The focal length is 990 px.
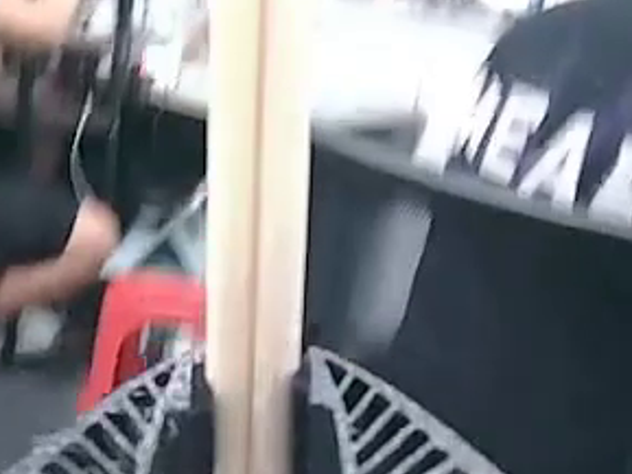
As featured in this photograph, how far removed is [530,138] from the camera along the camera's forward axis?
67.7 centimetres

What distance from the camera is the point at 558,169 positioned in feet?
2.159

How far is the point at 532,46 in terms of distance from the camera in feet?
2.332

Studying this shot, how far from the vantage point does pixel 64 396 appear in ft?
2.139

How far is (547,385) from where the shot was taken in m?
0.663

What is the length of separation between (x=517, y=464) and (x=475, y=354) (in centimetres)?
7.8

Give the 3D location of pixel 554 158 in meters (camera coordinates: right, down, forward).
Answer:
(0.159, -0.053, 0.662)

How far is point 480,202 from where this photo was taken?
2.220 ft

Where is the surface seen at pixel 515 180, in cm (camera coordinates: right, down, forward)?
(13.6, -3.9, 67.7)

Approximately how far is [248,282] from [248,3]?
34 mm

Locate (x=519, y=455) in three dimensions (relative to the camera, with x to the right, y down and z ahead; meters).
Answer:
(0.138, 0.149, 0.684)

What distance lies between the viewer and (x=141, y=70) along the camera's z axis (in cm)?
150.5

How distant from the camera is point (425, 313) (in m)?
0.738

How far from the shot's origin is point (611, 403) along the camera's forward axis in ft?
2.081
